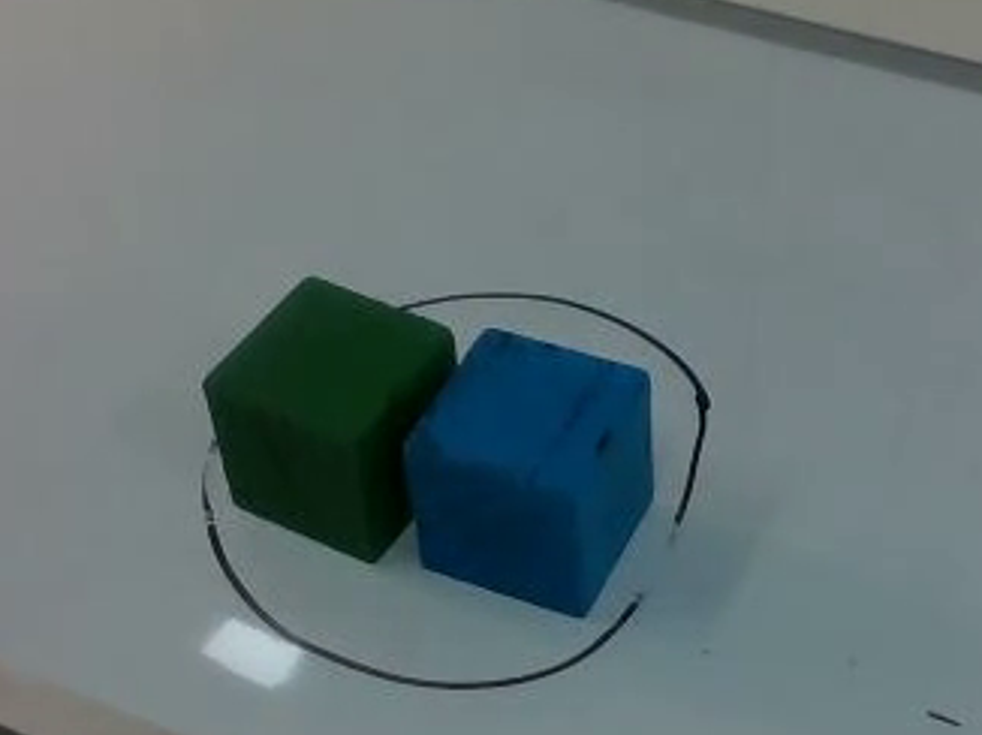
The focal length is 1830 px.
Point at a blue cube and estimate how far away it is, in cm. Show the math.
Position in the image: (528, 459)
Opposite edges: (490, 589), (569, 352)
Span in the image = √((569 - 490)² + (589 - 352)²) = 250 px
Actual span ≈ 6.6 cm
Distance from the camera = focal length · actual span / span in the image = 1830 · 6.6 / 250 = 48.3 cm
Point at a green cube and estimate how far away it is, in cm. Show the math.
Position in the image: (314, 402)
Opposite edges: (280, 521), (364, 298)
Span in the image = √((364 - 280)² + (521 - 298)²) = 238 px
Actual span ≈ 6.5 cm
Distance from the camera = focal length · actual span / span in the image = 1830 · 6.5 / 238 = 50.0 cm
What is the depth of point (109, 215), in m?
0.615
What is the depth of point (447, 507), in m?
0.474
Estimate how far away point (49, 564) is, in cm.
51.2
